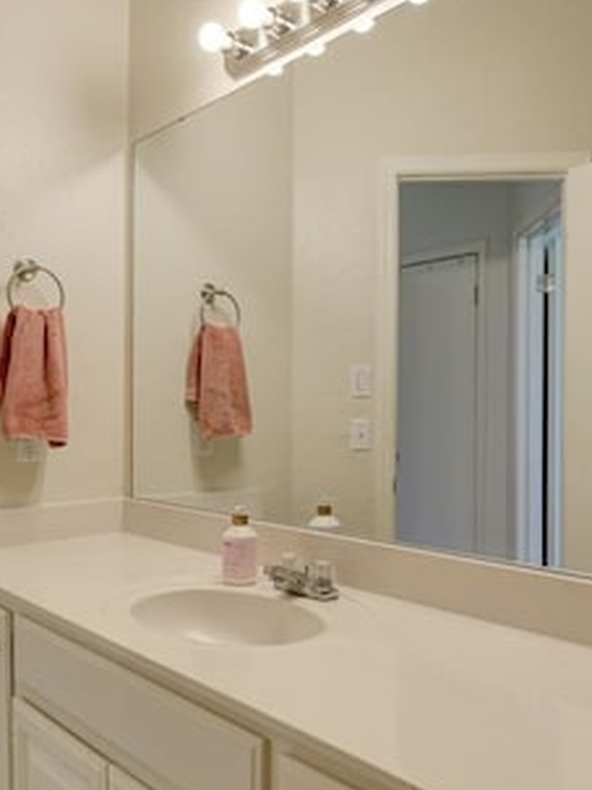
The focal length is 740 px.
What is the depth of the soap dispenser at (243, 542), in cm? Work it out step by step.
Endpoints: (240, 507), (240, 586)
Physical size ≈ 16.9 cm
Size in the image = 586 - 507 = 79 px
Distance = focal length × physical size / size in the image = 740 × 16.9 / 79 = 158.3 cm
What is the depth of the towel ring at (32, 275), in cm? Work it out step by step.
Endpoints: (4, 287), (64, 287)
Physical size ≈ 15.8 cm
Size in the image = 64 - 4 = 60 px
Distance = focal length × physical size / size in the image = 740 × 15.8 / 60 = 194.9 cm
